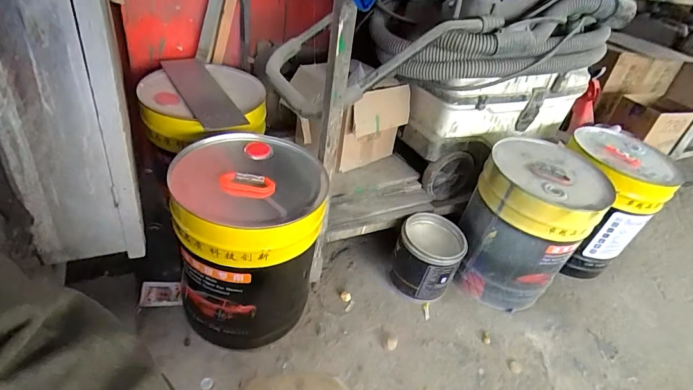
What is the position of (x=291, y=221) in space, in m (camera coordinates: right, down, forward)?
(-0.082, 0.040, 0.591)

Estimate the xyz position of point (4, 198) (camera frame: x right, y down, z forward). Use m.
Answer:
(-0.442, 0.005, 0.513)

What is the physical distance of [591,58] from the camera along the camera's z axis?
2.927ft

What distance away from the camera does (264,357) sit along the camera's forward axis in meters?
0.778

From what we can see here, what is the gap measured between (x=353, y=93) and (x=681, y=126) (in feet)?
4.274

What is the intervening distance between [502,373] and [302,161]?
61.7cm

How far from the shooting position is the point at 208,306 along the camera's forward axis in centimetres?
70.5

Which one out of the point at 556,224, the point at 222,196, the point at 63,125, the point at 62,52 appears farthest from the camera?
the point at 556,224

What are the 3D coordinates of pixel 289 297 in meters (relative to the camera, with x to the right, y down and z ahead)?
(-0.121, 0.219, 0.842)

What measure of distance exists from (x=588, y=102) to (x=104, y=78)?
1.456 meters

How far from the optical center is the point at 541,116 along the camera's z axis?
1034 millimetres

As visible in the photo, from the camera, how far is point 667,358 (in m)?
0.946

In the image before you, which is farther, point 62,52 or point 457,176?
point 457,176

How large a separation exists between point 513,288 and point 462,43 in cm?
56.0

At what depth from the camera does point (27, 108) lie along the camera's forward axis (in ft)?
1.540

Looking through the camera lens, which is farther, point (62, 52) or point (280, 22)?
point (280, 22)

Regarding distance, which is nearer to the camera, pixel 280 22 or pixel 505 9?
pixel 505 9

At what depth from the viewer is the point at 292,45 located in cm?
89.9

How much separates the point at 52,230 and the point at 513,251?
845mm

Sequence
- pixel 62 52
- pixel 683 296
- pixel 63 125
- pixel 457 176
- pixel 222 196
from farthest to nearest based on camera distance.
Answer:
pixel 683 296, pixel 457 176, pixel 222 196, pixel 63 125, pixel 62 52

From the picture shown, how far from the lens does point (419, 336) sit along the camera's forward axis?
88.2cm

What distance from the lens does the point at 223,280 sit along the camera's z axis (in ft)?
2.123

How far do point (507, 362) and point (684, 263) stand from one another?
31.42 inches
